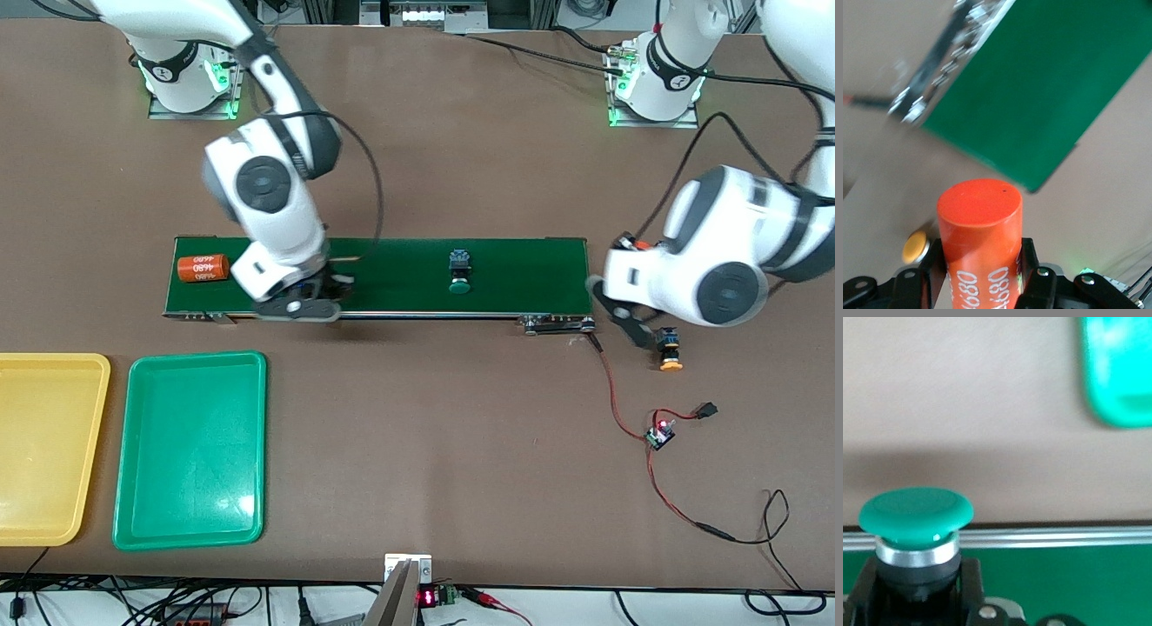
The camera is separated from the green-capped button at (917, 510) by 14.2 cm.
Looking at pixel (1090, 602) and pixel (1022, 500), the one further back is pixel (1022, 500).
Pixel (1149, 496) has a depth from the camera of 30.0 cm.
